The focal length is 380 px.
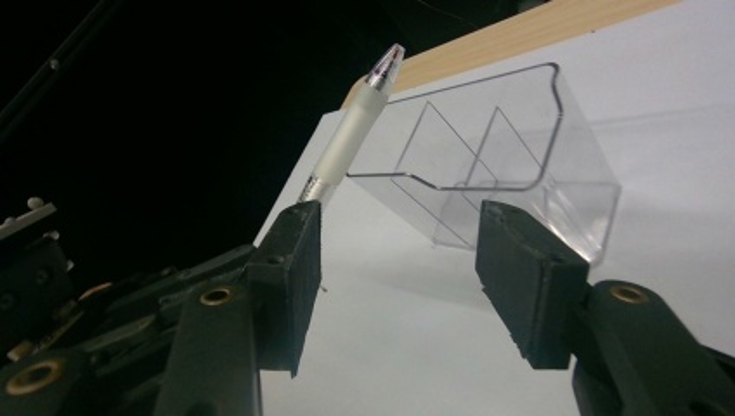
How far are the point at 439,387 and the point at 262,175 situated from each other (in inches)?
43.15

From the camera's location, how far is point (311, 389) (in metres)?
0.316

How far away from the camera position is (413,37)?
57.43 inches

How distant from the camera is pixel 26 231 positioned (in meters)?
0.184

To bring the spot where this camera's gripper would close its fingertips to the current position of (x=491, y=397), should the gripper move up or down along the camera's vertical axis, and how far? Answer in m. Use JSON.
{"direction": "down", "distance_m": 0.103}

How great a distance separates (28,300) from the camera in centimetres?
17.8

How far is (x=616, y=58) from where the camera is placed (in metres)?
0.274

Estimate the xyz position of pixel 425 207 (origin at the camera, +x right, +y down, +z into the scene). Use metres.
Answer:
(0.037, 0.000, 0.236)

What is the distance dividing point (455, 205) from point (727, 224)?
12.8 cm

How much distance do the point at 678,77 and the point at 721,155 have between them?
0.066 metres

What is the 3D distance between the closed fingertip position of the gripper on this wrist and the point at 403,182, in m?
0.105

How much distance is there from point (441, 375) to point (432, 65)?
39.1 centimetres

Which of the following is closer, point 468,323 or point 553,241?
point 553,241

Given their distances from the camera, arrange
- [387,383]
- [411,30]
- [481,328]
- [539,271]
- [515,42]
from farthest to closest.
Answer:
1. [411,30]
2. [515,42]
3. [387,383]
4. [481,328]
5. [539,271]

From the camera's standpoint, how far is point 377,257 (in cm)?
34.6

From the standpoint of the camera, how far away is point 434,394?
0.785 ft

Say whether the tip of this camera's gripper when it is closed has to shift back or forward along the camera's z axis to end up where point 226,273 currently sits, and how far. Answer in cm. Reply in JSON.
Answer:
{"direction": "forward", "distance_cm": 6.2}

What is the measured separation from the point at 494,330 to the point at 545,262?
18.4 cm

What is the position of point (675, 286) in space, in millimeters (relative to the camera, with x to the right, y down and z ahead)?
(150, 39, 182)

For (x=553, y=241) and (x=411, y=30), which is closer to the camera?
(x=553, y=241)

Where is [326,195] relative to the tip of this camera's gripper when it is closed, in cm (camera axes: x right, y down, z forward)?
(-2.5, -1.1, 3.5)

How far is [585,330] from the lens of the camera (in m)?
0.065

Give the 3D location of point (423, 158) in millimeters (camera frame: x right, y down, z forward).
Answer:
(36, -31, 240)

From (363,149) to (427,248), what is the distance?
0.102 metres

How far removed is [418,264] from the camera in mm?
305

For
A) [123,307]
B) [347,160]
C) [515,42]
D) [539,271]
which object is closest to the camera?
[539,271]

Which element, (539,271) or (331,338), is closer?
(539,271)
